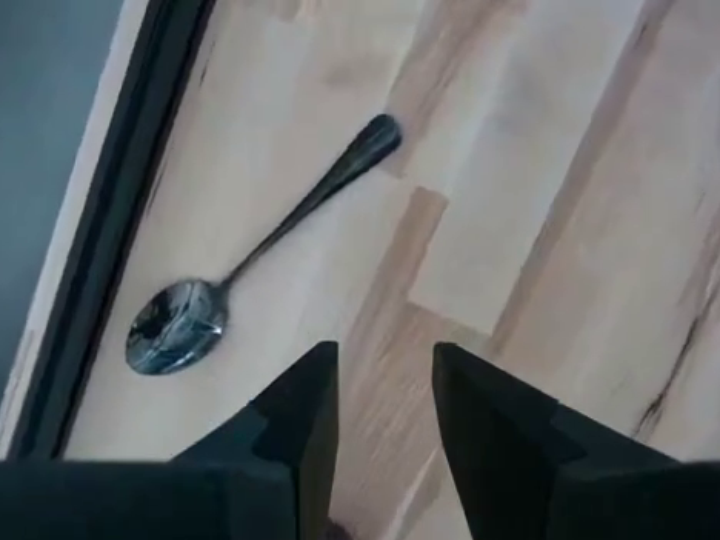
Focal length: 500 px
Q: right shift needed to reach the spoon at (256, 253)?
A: No
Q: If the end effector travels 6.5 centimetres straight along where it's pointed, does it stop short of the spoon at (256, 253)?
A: Yes
